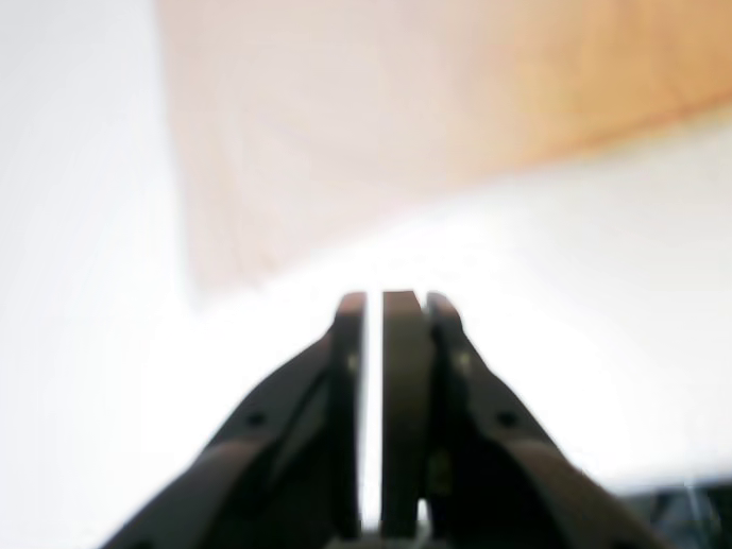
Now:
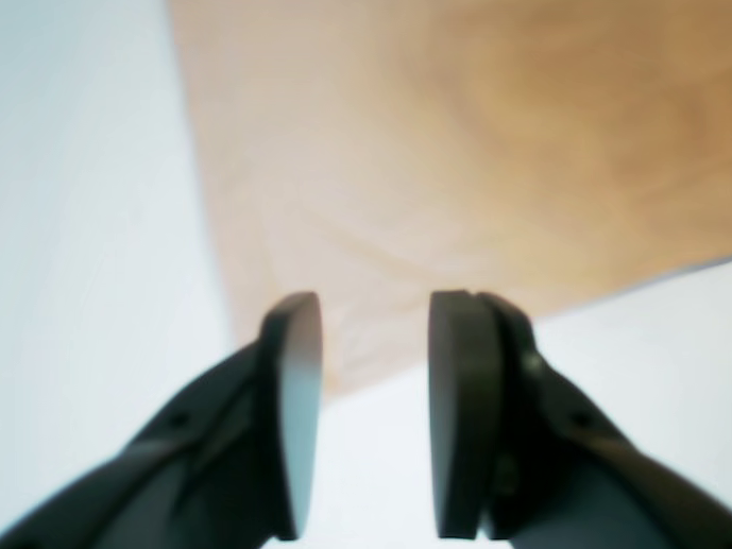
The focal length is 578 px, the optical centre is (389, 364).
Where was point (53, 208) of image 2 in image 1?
[36, 107]
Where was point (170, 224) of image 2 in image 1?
[137, 116]
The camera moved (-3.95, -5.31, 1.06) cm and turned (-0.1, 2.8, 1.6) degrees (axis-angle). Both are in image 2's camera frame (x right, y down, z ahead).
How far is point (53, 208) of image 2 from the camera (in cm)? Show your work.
Same point in image 1: (36, 107)
Lens distortion: small
Without the rotation = (36, 107) rotated by (0.1, -2.8, -1.6) degrees = (-12, 108)
Shift in y = 108 − 208 = -100 px
Pixels from centre = 108 − 364 = -256 px
Depth = (focal length × move down − pixels from centre × move ahead) / shift = (578 × (-5.31) − (-256) × 1.06) / (-100) = (-3069.18 − (-271.36)) / (-100) = -2797.82 / (-100) = 28.0 cm
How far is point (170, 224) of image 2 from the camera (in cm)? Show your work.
Same point in image 1: (137, 116)
Lens distortion: small
Without the rotation = (137, 116) rotated by (0.1, -2.8, -1.6) degrees = (95, 117)
Shift in y = 117 − 224 = -107 px
Pixels from centre = 117 − 364 = -247 px
Depth = (focal length × move down − pixels from centre × move ahead) / shift = (578 × (-5.31) − (-247) × 1.06) / (-107) = (-3069.18 − (-261.82)) / (-107) = -2807.36 / (-107) = 26.2 cm
